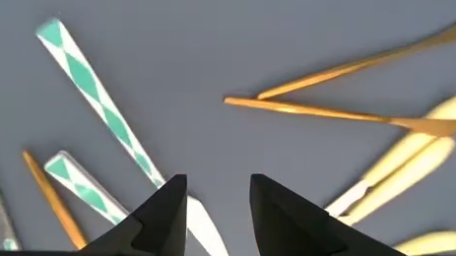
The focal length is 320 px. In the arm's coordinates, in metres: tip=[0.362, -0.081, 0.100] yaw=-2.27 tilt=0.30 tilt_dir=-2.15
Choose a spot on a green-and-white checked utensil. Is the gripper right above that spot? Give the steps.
Green-and-white checked utensil: at (101, 103)
Where the gripper would land: (155, 111)
Gap right in the image ~ -0.033 m
Gap up in the image ~ 0.009 m
Image right, in the arm's axes = (cos(yaw), sin(yaw)) = (cos(-2.27), sin(-2.27)) = (-0.644, -0.765)
Image up, in the arm's axes = (-sin(yaw), cos(yaw)) = (0.765, -0.644)
Move = gap right * image right + gap up * image up = -0.033 * (-0.644, -0.765) + 0.009 * (0.765, -0.644) = (0.028, 0.019) m
New position = tip + move = (0.362, -0.081) + (0.028, 0.019) = (0.390, -0.062) m
Distance to move = sqrt(0.028**2 + 0.019**2) = 0.034 m
Lined up (within 0.02 m)? 0.034 >= 0.02, so no
